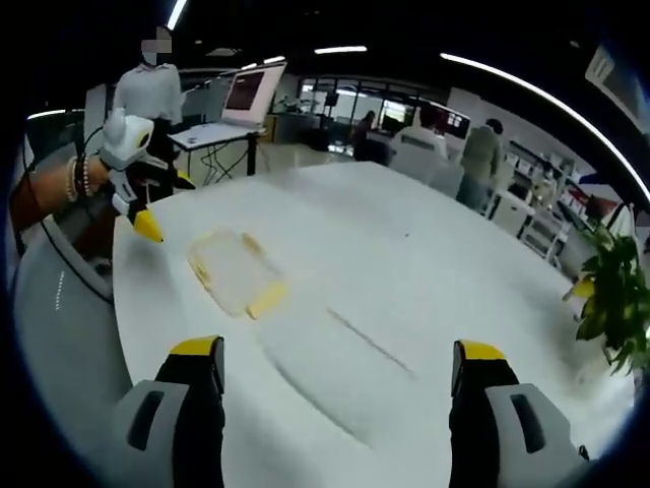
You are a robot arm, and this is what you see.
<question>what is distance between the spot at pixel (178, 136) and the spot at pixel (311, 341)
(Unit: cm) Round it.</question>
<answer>Just about 74 cm.</answer>
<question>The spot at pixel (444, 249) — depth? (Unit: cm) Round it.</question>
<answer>49 cm, roughly.</answer>
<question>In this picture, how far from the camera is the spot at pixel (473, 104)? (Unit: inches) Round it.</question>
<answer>Around 104 in.</answer>
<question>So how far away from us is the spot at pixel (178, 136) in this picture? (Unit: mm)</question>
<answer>The camera is 509 mm from the spot at pixel (178, 136).</answer>
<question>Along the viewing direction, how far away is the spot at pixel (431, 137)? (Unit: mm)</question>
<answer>I'd estimate 1856 mm.</answer>
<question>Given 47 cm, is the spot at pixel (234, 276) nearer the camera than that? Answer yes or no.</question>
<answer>yes</answer>
